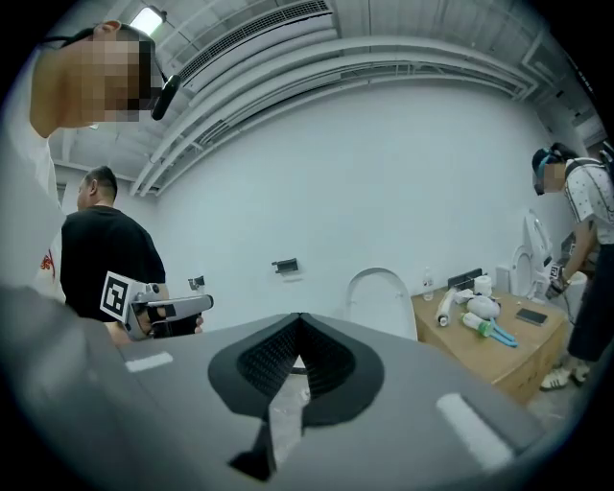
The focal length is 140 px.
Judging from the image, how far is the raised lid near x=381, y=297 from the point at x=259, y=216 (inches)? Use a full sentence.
Between the raised lid near x=381, y=297 and the point at x=259, y=216, the distance is 42.0 in.
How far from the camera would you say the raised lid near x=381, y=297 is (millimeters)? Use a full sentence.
The raised lid near x=381, y=297 is at a depth of 696 mm.
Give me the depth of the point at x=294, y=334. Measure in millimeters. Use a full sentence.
The point at x=294, y=334 lies at roughly 96 mm from the camera.
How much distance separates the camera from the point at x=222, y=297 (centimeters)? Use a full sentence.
The estimated depth of the point at x=222, y=297 from the camera is 132.4 cm.
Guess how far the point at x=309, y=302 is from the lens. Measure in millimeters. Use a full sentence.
In this image, the depth of the point at x=309, y=302 is roughly 1071 mm.
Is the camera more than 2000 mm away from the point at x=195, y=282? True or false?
False
